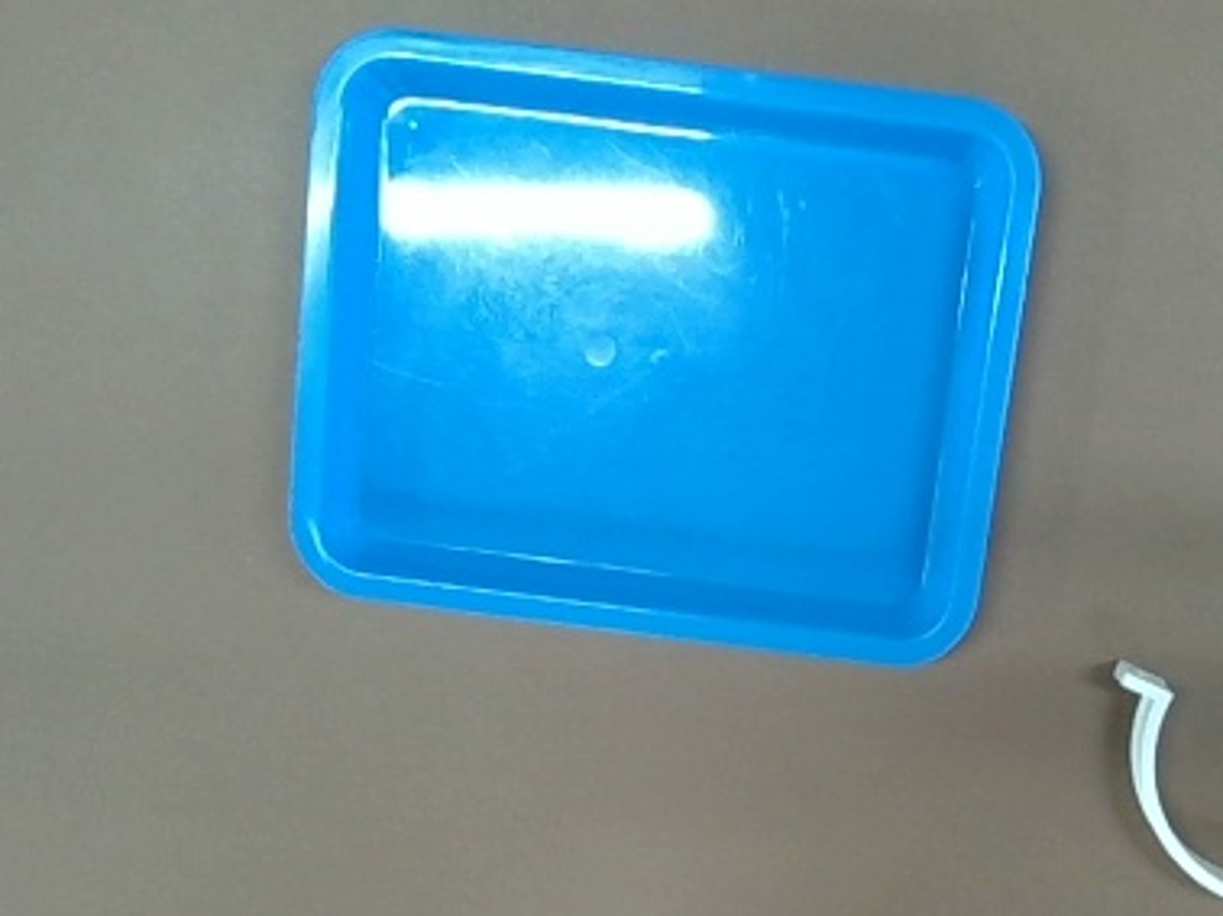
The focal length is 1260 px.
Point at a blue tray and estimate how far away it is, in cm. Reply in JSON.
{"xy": [661, 328], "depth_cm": 60.6}
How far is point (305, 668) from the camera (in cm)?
64.0
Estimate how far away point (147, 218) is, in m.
0.60
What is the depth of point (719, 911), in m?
0.66
